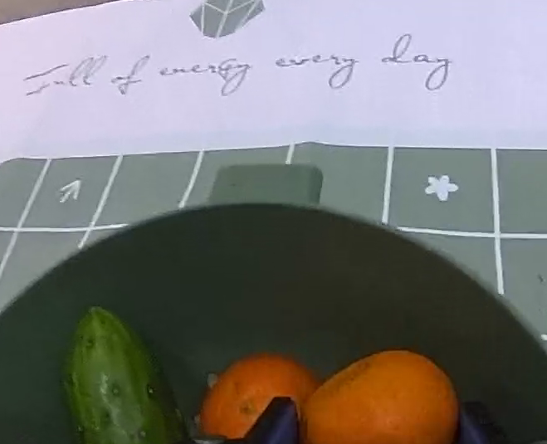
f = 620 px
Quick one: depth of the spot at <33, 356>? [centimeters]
19.0 cm

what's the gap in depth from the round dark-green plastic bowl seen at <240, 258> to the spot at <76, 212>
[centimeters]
11.8 cm

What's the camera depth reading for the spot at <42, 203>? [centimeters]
31.9 cm

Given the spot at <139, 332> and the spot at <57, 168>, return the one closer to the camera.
The spot at <139, 332>

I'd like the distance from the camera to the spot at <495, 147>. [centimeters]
27.2 cm

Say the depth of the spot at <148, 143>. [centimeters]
32.6 cm

